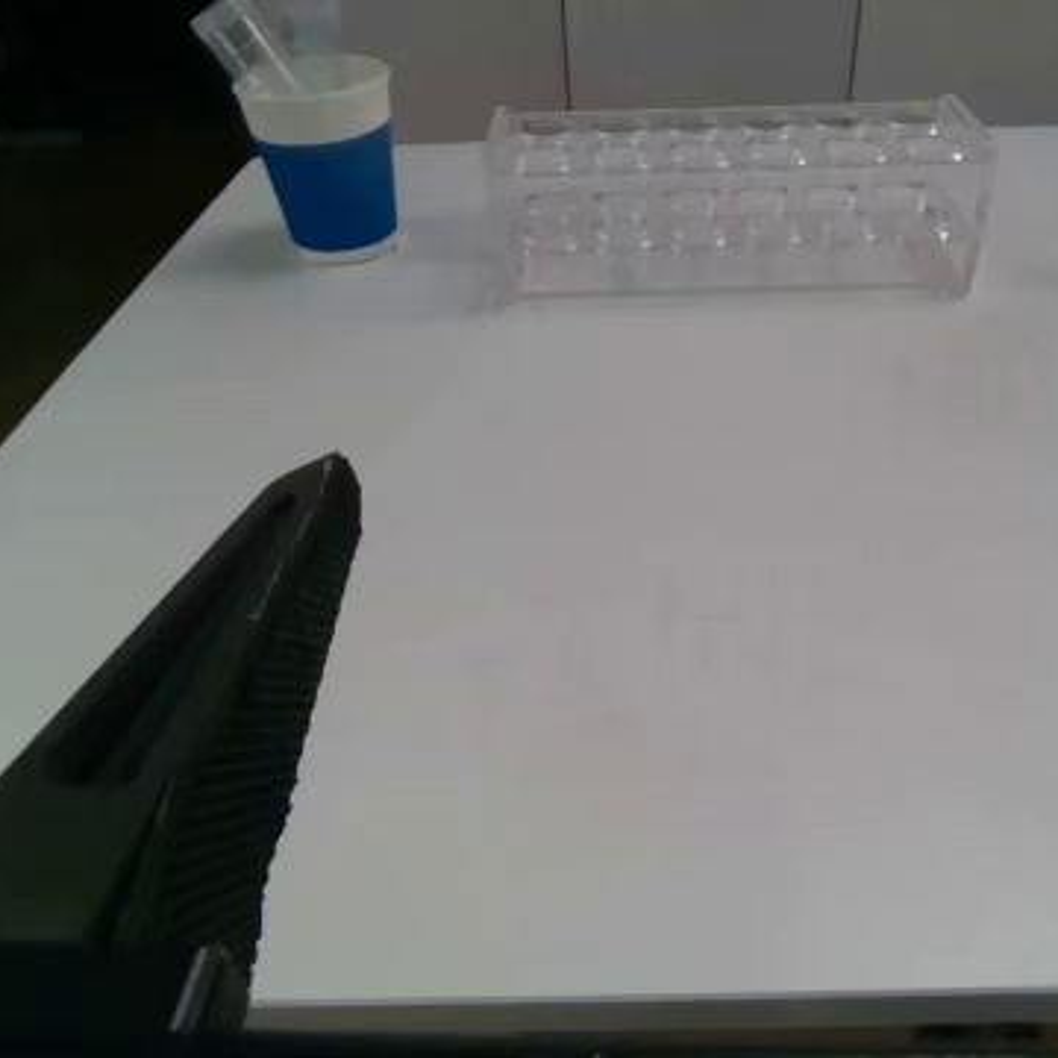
longest side of the blue-banded paper cup ... 10.6 cm
the blue-banded paper cup grip opening ... 6.5 cm
